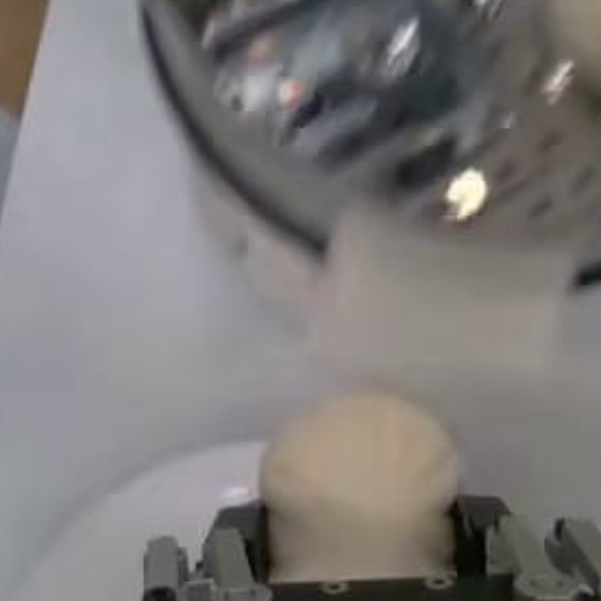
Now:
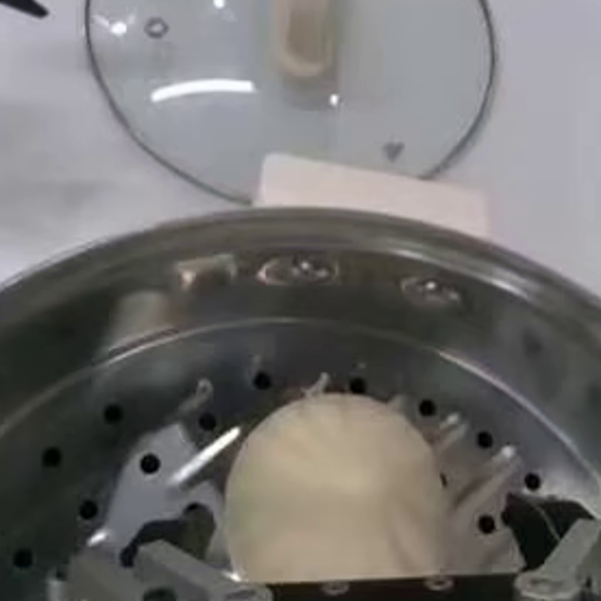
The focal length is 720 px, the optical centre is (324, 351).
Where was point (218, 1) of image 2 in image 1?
out of view
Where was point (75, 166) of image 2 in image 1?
out of view
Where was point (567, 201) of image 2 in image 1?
out of view
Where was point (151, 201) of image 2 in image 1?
out of view
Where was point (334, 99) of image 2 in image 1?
out of view
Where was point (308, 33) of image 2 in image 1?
out of view
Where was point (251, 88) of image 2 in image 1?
out of view
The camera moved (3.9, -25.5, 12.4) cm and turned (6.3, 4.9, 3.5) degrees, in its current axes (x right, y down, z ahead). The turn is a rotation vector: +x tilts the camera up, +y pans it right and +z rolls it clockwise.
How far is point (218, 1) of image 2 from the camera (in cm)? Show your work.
Same point in image 1: out of view, so can't triangulate
Depth ≈ 47.5 cm
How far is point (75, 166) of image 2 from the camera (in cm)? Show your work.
Same point in image 1: out of view, so can't triangulate
Depth ≈ 44.1 cm
